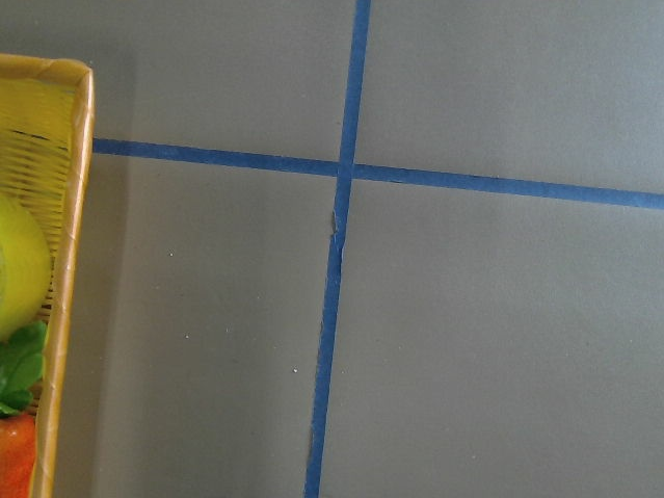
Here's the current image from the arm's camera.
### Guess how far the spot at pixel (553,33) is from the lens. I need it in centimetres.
Approximately 32.7 cm.

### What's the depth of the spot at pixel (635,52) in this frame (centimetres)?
Approximately 32.7 cm.

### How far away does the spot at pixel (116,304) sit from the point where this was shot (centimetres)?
Approximately 33.1 cm.

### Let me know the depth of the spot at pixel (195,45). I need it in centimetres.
Approximately 32.9 cm.

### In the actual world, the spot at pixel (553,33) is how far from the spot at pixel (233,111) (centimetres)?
Approximately 22.6 cm.

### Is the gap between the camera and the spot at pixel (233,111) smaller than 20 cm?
Nope.

